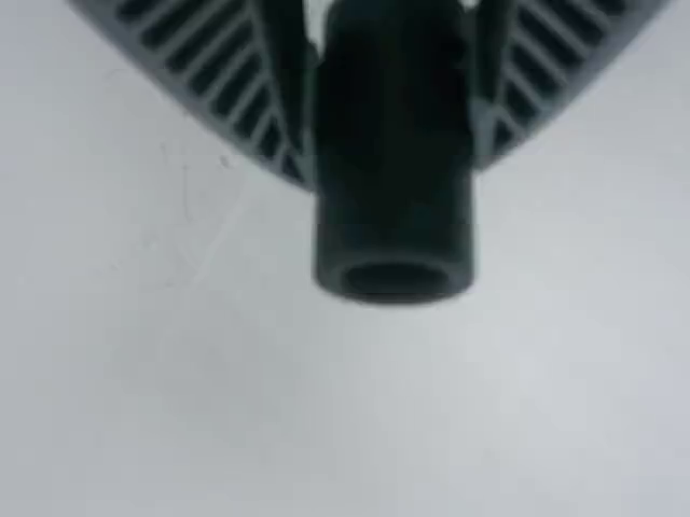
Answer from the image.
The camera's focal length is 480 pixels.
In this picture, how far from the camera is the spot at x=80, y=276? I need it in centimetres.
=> ~17.9 centimetres
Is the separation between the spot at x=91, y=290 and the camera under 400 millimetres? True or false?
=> True
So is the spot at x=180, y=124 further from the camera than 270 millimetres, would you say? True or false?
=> False
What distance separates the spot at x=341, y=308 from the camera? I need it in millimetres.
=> ~200 millimetres
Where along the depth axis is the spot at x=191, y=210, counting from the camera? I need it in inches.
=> ~7.6 inches
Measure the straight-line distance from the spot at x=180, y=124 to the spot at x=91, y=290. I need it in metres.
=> ~0.074 metres
